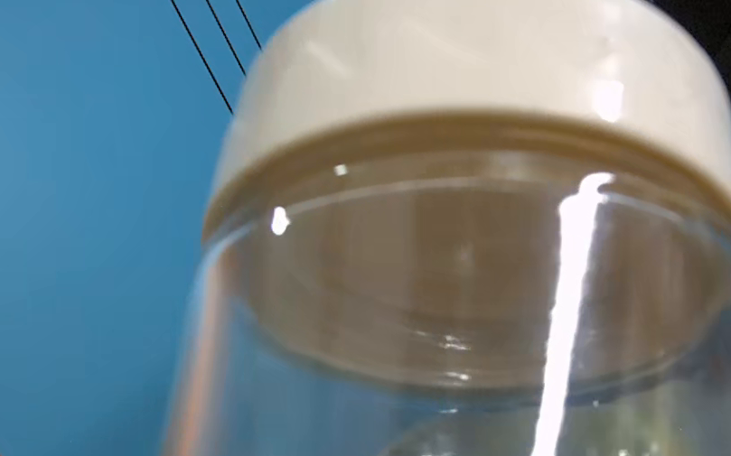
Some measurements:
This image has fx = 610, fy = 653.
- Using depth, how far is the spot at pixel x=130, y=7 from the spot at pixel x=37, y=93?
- Roughly 4.6 inches.
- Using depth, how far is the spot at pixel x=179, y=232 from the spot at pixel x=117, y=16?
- Roughly 6.8 inches.
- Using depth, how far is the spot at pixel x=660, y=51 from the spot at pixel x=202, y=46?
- Roughly 24.2 inches.
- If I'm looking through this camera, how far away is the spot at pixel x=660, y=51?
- Roughly 2.8 inches.
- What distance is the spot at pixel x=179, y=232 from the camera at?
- Roughly 23.1 inches.
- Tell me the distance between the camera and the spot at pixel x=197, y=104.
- Roughly 24.7 inches.
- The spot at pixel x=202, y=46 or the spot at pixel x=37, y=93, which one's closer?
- The spot at pixel x=37, y=93.
